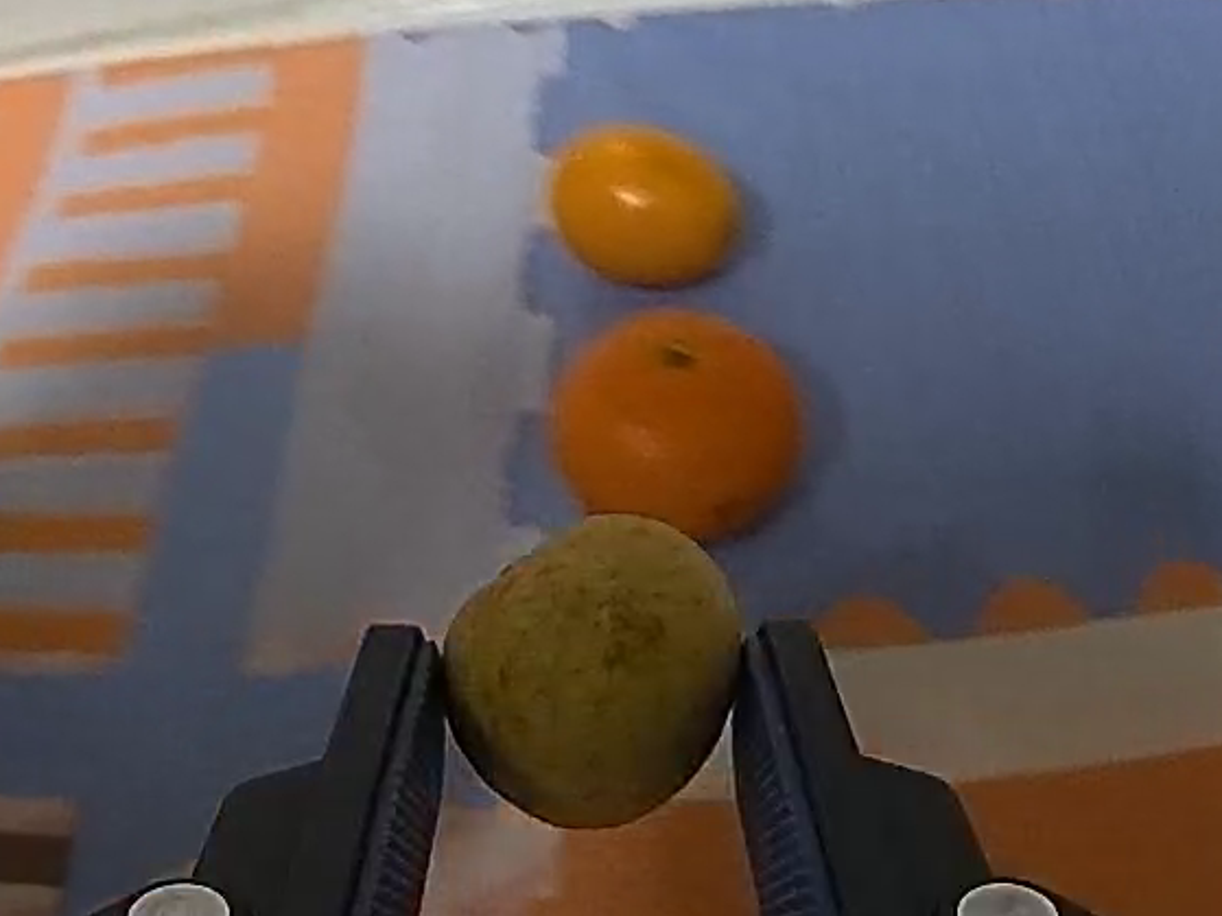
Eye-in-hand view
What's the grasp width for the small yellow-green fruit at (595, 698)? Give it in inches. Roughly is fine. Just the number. 1
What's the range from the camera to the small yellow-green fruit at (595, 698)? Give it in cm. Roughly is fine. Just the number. 11
